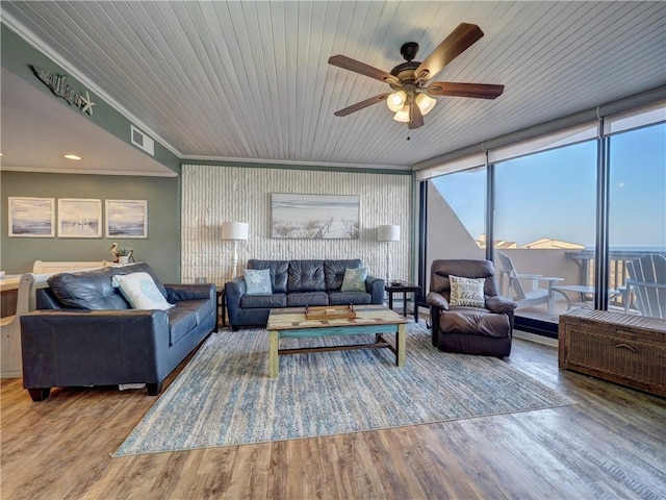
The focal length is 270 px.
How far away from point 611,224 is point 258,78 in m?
3.90

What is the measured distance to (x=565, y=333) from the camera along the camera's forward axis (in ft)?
8.64

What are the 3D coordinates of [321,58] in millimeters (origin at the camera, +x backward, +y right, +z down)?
(-2080, -93, -1481)

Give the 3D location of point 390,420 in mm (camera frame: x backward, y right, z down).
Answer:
(-1847, 398, 1172)

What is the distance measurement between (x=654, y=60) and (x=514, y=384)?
2.83m

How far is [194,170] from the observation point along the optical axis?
15.0 ft

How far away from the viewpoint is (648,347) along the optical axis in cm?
216

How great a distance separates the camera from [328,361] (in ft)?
9.11

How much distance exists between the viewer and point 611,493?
1316mm

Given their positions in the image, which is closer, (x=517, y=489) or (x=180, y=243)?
(x=517, y=489)

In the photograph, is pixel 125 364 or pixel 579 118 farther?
pixel 579 118

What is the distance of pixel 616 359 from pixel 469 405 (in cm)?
147

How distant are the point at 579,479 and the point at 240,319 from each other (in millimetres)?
3458

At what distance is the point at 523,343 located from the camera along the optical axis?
11.1 feet

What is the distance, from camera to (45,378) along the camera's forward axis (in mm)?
2045

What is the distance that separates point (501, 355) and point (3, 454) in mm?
3911

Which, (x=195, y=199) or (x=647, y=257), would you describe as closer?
(x=647, y=257)

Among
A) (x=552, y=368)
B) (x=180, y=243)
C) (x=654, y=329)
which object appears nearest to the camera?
(x=654, y=329)

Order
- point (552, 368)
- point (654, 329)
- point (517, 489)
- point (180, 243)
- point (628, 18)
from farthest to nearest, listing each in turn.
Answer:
1. point (180, 243)
2. point (552, 368)
3. point (654, 329)
4. point (628, 18)
5. point (517, 489)

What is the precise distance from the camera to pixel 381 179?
511 centimetres

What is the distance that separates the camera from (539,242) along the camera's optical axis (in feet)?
11.8

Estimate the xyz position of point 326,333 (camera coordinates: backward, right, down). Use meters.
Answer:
(-2.47, -0.06, 0.77)

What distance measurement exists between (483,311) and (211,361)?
9.90 ft
